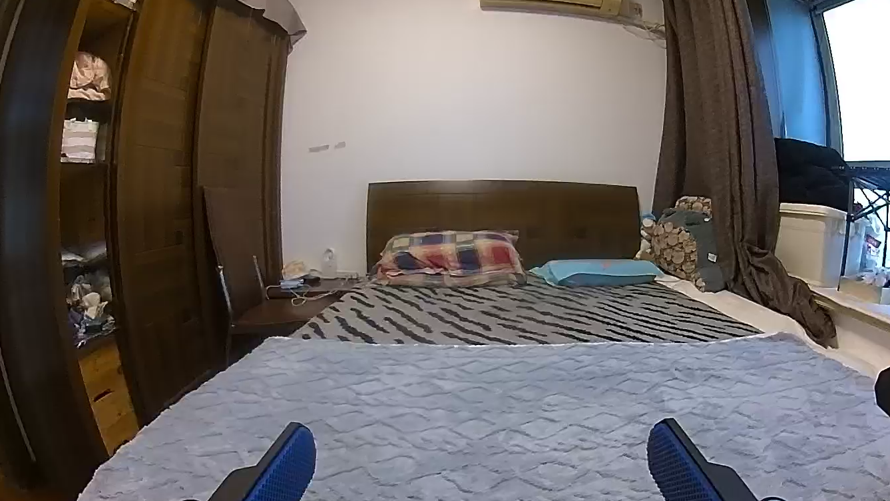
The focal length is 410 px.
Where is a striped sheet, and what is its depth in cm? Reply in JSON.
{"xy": [524, 317], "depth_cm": 128.6}
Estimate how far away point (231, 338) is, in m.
1.493
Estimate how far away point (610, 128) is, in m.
2.094
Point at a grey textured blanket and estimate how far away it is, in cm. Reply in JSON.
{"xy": [484, 467], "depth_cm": 50.2}
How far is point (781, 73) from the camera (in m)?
1.435
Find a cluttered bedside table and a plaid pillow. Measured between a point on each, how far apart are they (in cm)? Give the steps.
Cluttered bedside table: at (300, 295), depth: about 180.7 cm
Plaid pillow: at (454, 260), depth: about 178.4 cm
Offset across the image: about 75.3 cm
Depth offset = 180.7 - 178.4 = 2.3 cm
Total distance = sqrt(offset across the image^2 + depth offset^2) = sqrt(75.3^2 + 2.3^2) = 75.3 cm
